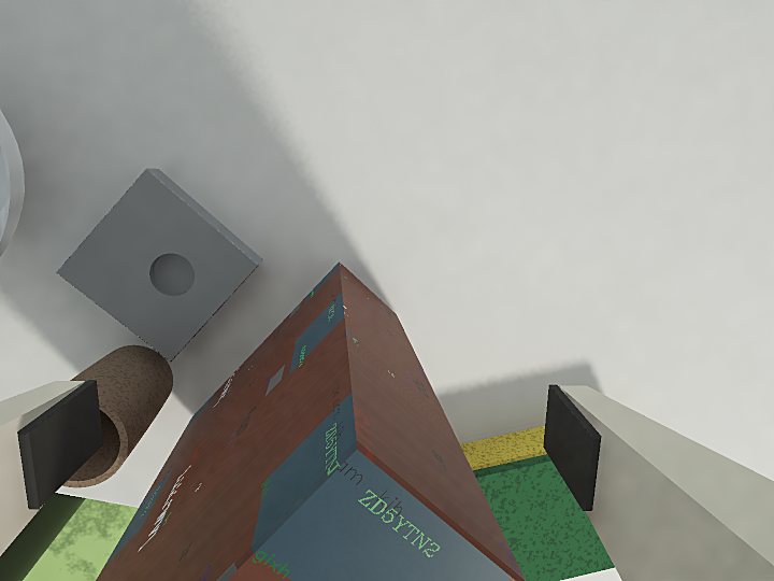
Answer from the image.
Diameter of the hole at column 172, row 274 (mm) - 20 millimeters
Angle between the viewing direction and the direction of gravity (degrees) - 13°
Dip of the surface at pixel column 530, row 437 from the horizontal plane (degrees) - 90°
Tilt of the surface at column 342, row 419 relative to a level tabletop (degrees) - 90°
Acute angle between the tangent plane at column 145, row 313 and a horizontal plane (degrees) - 0°
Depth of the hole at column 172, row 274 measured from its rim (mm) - 6 millimeters
